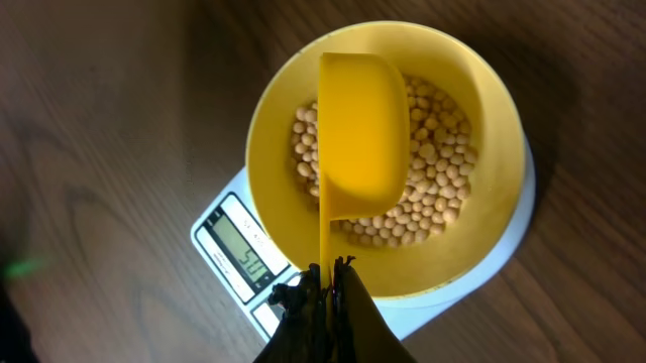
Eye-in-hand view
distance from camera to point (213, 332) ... 27 cm
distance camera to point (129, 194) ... 29 cm
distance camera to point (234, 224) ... 24 cm
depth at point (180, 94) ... 27 cm
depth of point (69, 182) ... 31 cm
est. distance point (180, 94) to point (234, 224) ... 12 cm
